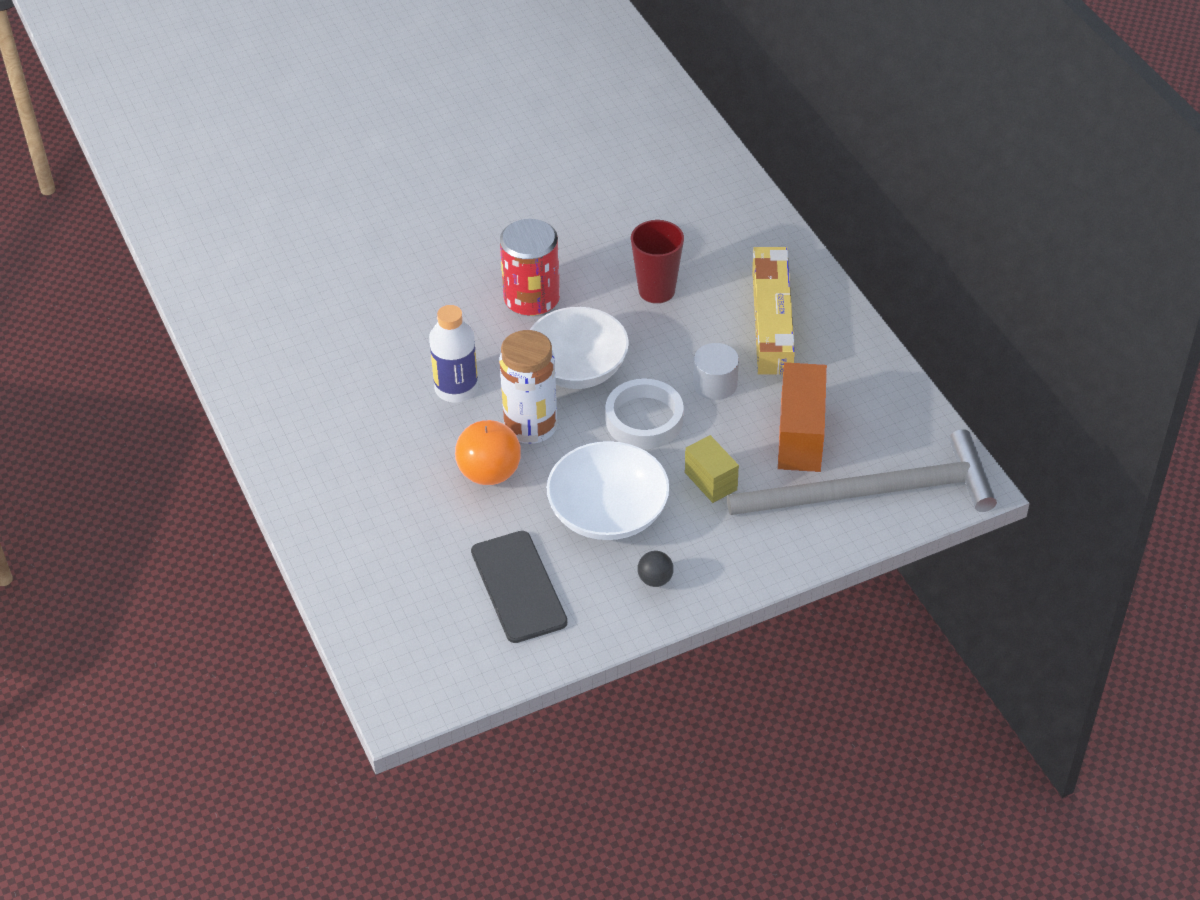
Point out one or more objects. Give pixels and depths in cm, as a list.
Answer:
- can [530,267]: 264.7 cm
- block [711,468]: 248.0 cm

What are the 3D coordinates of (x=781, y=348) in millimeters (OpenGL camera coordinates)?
(227, 127, -2615)

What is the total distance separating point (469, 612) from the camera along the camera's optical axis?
7.877ft

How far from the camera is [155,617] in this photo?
3364 mm

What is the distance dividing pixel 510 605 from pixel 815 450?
417 mm

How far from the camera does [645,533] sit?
2.475m

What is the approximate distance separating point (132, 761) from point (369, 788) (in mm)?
369

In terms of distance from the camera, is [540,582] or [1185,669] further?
[1185,669]

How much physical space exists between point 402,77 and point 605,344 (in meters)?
0.634

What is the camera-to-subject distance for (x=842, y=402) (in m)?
2.609

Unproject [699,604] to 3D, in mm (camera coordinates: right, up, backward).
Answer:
(114, -178, -2404)

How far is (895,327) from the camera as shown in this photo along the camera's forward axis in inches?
122.38

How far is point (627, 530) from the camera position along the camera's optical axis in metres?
2.424

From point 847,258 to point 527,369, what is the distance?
87.5 centimetres

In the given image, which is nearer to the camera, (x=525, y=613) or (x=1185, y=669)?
(x=525, y=613)

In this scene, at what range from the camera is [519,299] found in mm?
2693

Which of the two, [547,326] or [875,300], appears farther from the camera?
[875,300]

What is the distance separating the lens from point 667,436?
2558mm
